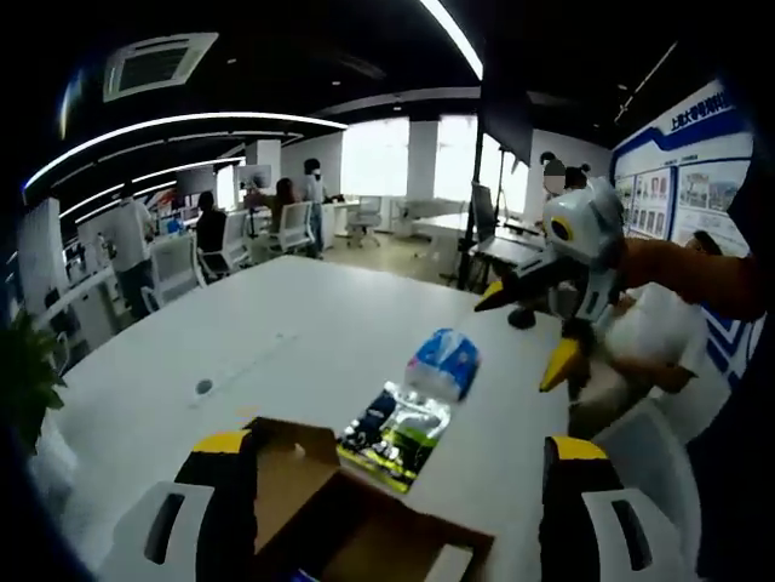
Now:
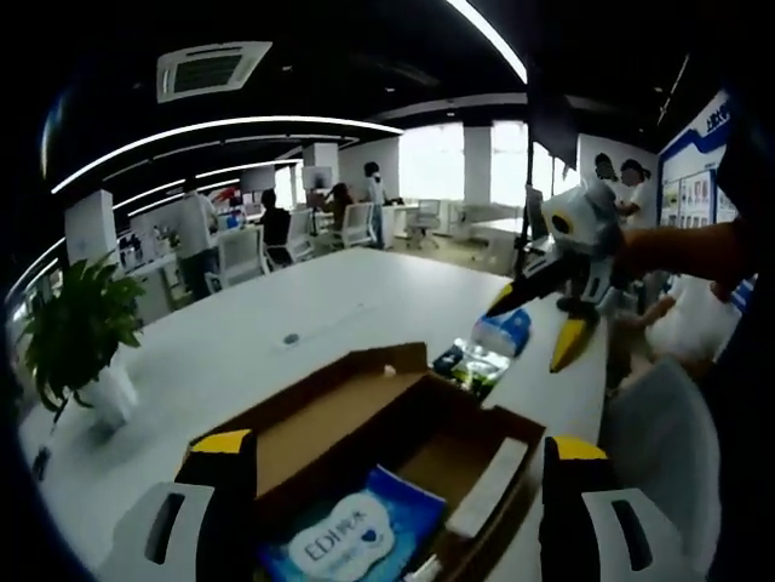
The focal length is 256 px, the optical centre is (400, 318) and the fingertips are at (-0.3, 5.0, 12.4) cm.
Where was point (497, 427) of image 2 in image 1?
[433, 531]
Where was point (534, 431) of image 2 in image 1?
[479, 539]
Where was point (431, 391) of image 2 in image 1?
[347, 487]
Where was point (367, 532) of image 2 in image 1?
out of view
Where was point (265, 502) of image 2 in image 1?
out of view
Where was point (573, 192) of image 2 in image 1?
[574, 198]
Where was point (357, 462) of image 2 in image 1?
[277, 570]
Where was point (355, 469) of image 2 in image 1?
[276, 575]
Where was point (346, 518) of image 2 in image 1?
out of view
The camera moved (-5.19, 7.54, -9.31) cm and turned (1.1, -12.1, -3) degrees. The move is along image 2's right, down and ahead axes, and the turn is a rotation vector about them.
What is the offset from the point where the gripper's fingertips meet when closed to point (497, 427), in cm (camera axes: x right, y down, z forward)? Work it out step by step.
In image 1: (433, 531)
Lens distortion: too large to triangulate
Depth ≈ 25.5 cm
Right of the camera ≈ 10.8 cm
Down from the camera ≈ 12.2 cm
Offset = (right, down, depth) − fingertips = (10.8, 12.2, 25.5) − (-0.3, 5.0, 12.4) = (11.1, 7.2, 13.1) cm
Between the fingers? no
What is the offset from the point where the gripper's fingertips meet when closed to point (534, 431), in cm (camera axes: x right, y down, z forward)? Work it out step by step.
In image 1: (479, 539)
Lens distortion: too large to triangulate
Depth ≈ 22.2 cm
Right of the camera ≈ 13.9 cm
Down from the camera ≈ 11.7 cm
Offset = (right, down, depth) − fingertips = (13.9, 11.7, 22.2) − (-0.3, 5.0, 12.4) = (14.2, 6.7, 9.8) cm
Between the fingers? no
